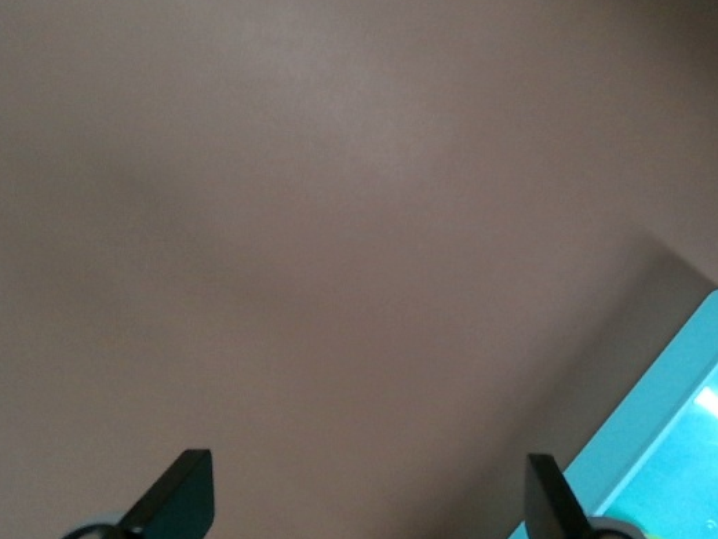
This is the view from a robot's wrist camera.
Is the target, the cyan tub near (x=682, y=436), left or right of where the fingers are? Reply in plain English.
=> My answer: right.
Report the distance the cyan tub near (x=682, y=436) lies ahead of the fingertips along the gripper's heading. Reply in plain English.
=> Something like 225 millimetres.
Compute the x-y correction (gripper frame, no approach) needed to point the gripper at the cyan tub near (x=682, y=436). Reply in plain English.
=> Move the gripper 220 millimetres to the right and 92 millimetres down.
